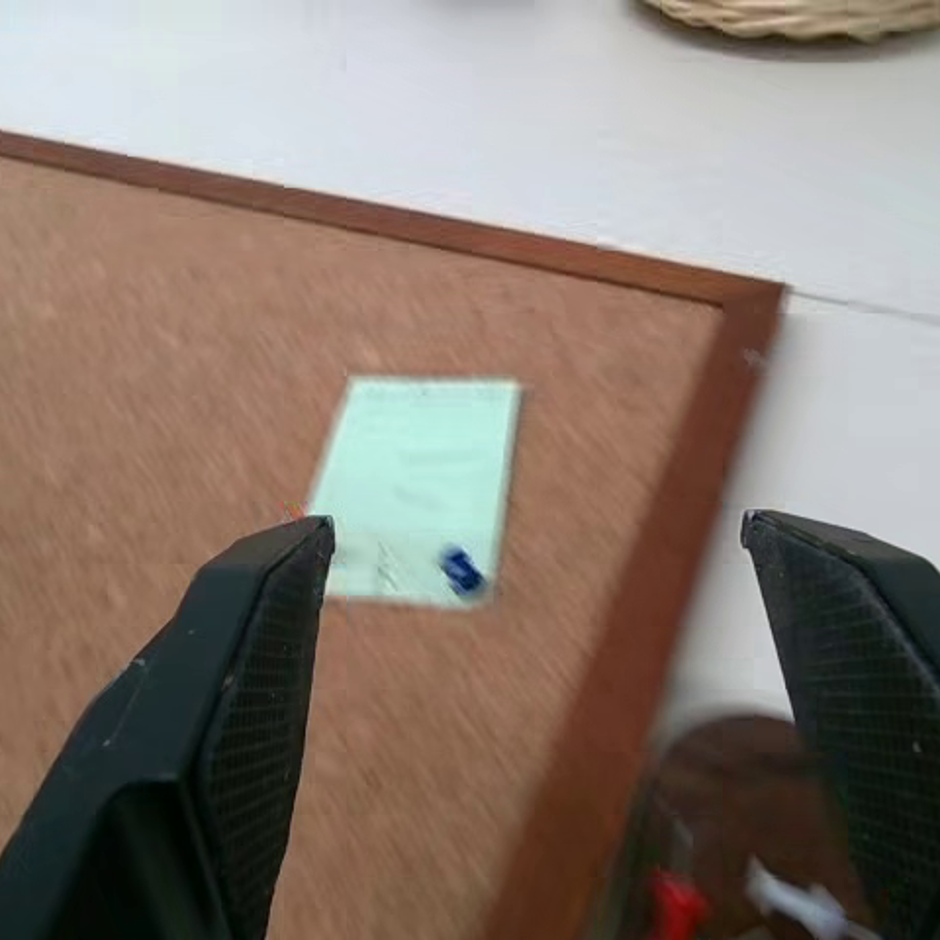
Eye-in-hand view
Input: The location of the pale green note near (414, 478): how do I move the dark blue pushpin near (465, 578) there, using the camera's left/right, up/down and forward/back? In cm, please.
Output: left: 1.3 cm; up: 2.3 cm; forward: 2.4 cm
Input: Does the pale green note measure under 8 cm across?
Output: yes
